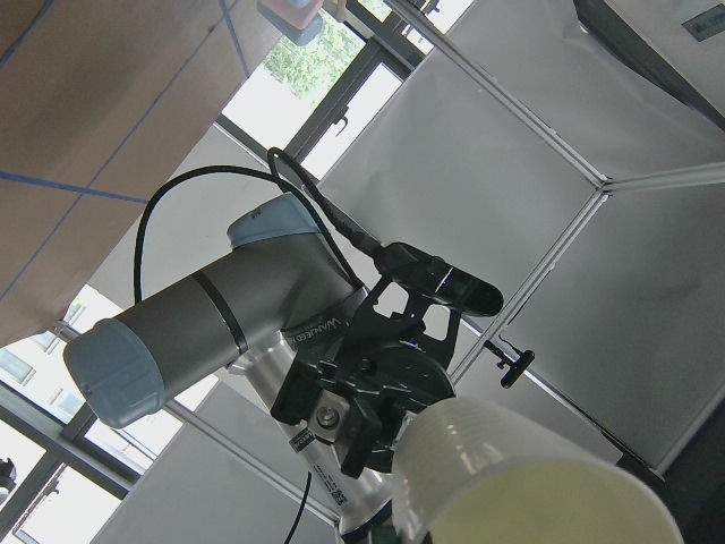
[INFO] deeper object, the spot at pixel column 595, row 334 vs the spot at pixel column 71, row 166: the spot at pixel column 595, row 334
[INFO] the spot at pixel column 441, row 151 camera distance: 2.68 m
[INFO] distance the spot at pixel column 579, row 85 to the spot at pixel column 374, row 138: 1.18 m
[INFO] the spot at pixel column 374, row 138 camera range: 2.67 m
